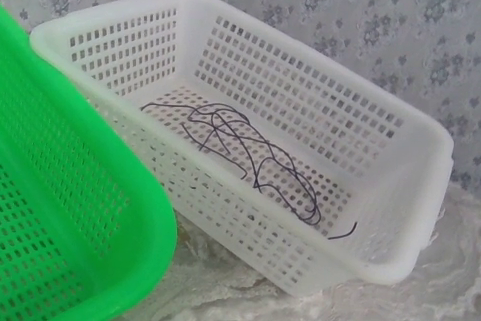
Q1. Is the breadth of the white basket at 238,213 smaller than 18 centimeters?
A1. no

